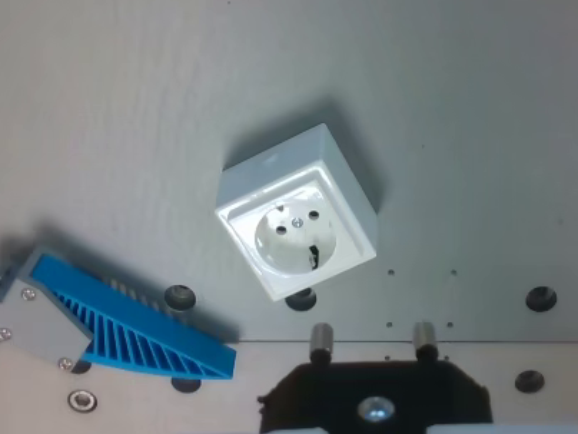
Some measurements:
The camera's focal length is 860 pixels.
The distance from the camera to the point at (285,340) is 20.4 in.
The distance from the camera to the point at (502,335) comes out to 20.0 in.
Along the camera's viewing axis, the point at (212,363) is 19.4 in out.
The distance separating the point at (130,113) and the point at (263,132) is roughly 2.7 in.
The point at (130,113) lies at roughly 18.0 in from the camera.
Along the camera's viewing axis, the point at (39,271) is 18.7 in out.
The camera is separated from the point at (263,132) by 17.9 in.
